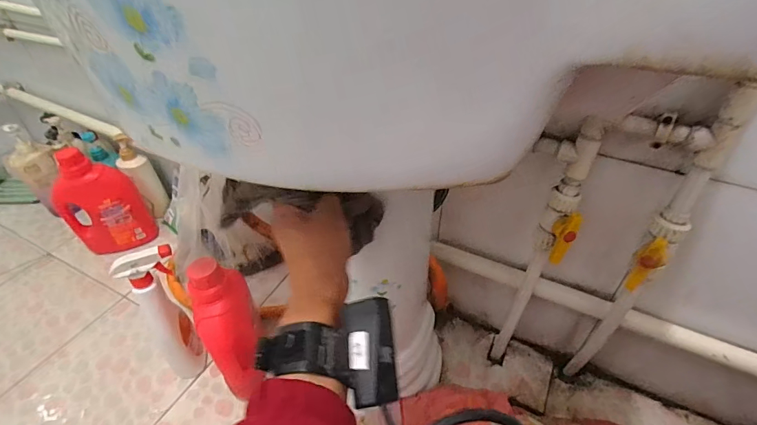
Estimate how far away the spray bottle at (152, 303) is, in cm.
67.8
